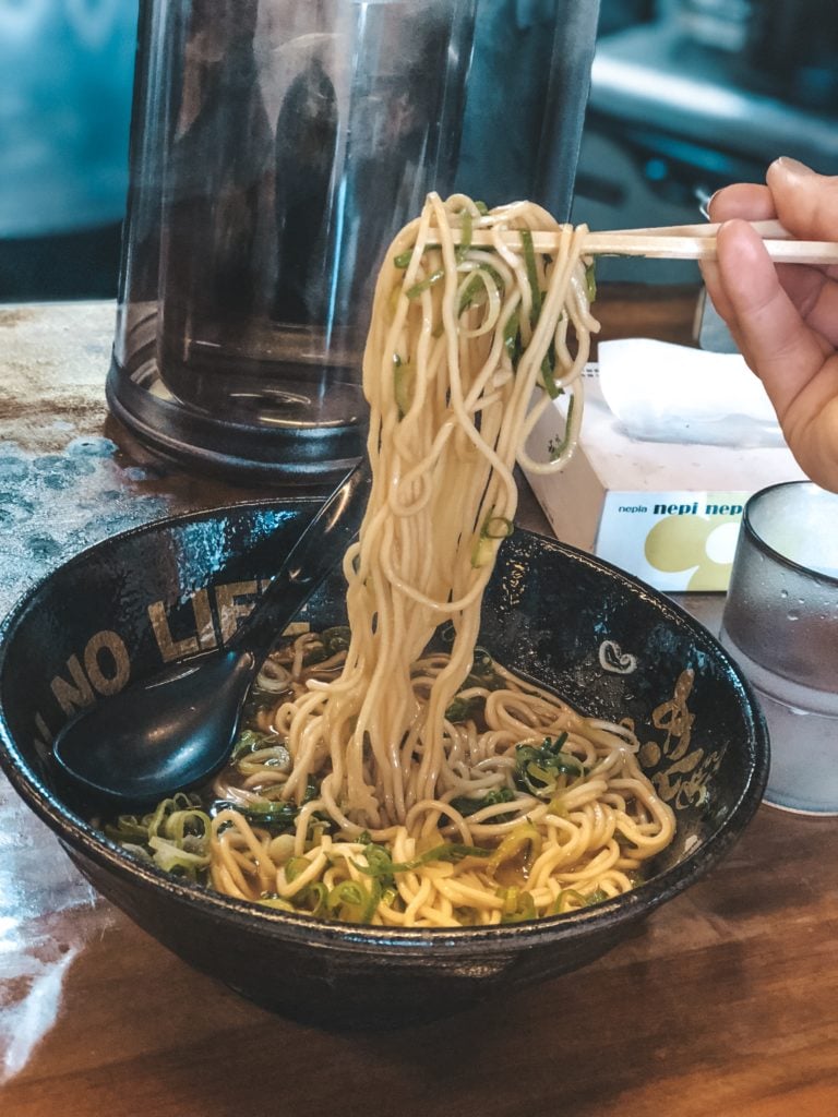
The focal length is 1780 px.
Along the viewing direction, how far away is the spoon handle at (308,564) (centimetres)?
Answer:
Approximately 56 cm.
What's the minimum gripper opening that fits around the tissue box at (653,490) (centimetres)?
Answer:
10 cm, roughly.
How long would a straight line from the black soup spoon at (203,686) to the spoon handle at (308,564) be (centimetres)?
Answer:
I get 5 cm.
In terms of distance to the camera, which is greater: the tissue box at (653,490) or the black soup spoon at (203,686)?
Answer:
I think the tissue box.
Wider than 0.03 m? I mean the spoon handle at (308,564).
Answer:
No
